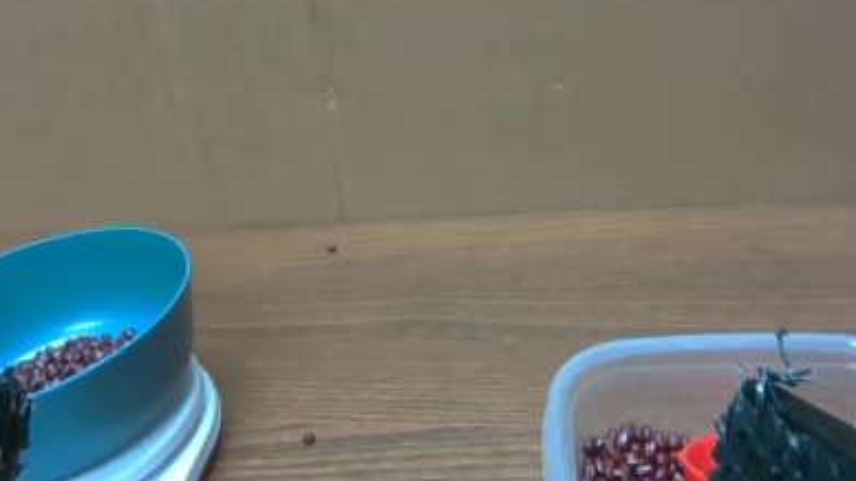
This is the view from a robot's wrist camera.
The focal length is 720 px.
Q: What is the remaining forward travel for the fingers to reach the bowl at x=100, y=279? [cm] Roughly is fine. Leave out the unit.
A: 31
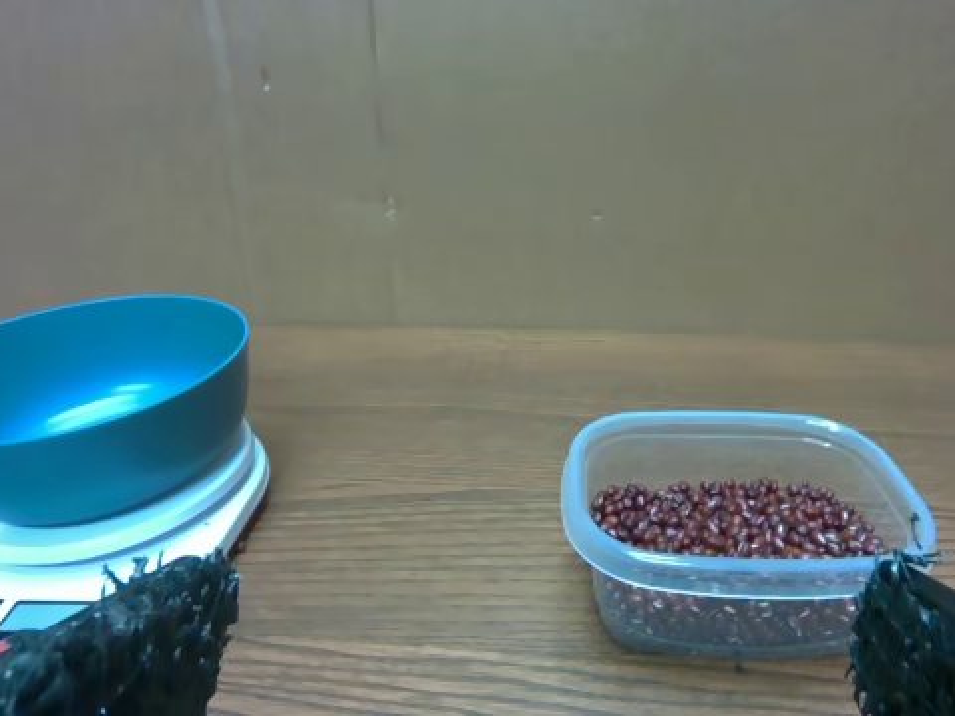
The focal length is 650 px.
Q: What is the remaining forward travel for the fingers to reach the blue bowl at x=86, y=398? [cm] Roughly is fine. Leave out the unit.
A: 28
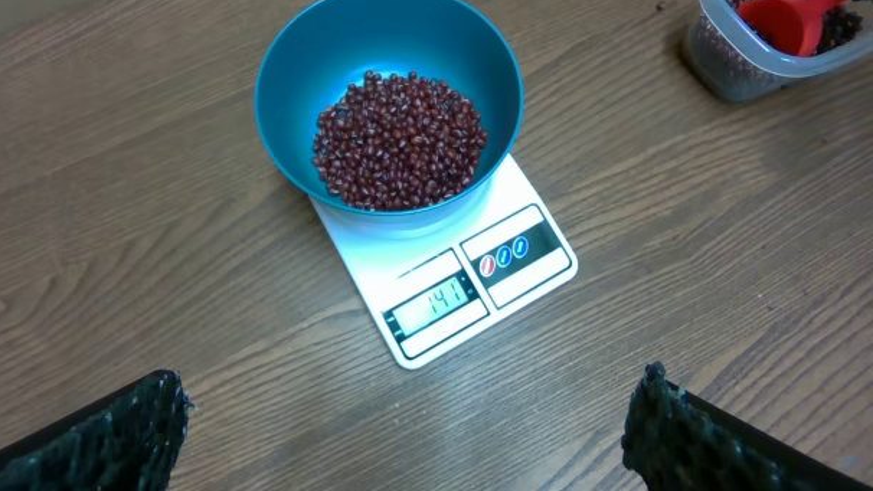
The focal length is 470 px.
Q: What is the remaining forward travel for the fingers to reach the white scale at x=448, y=268? [cm] Roughly is fine. Leave out the unit.
A: 22
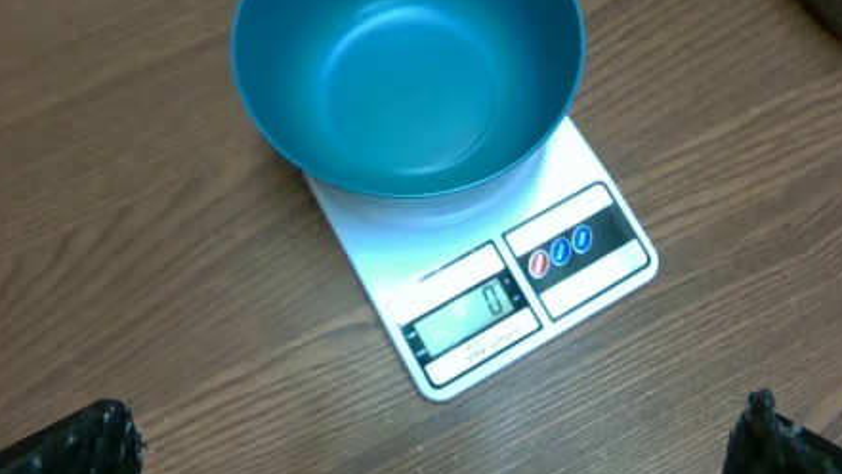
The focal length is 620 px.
Q: What is the remaining forward travel for the fingers to reach the white scale at x=497, y=262? [cm] Roughly is fine. Leave out the unit.
A: 23
